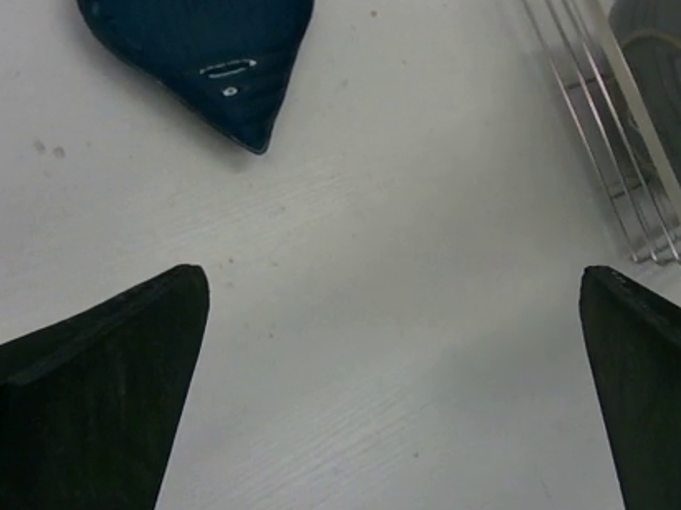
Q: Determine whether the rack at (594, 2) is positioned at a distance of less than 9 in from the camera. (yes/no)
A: No
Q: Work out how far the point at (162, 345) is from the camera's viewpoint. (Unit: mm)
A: 131 mm
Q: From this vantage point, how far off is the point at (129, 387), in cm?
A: 11.8 cm
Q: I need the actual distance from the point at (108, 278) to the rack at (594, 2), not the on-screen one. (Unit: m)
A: 0.409 m
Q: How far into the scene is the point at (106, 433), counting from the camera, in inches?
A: 4.3 in
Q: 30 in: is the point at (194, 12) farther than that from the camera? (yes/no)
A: No
